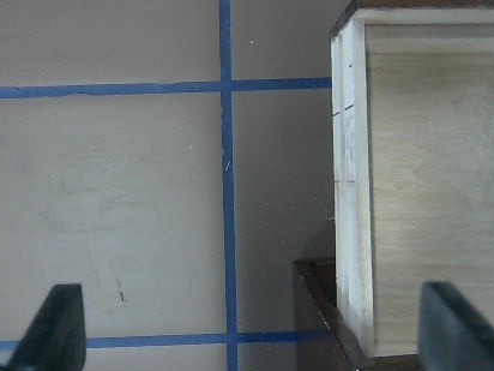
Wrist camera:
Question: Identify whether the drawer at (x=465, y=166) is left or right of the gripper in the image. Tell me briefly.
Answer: To center on the drawer at (x=465, y=166), the arm must translate right.

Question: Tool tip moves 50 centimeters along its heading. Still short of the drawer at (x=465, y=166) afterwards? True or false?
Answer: false

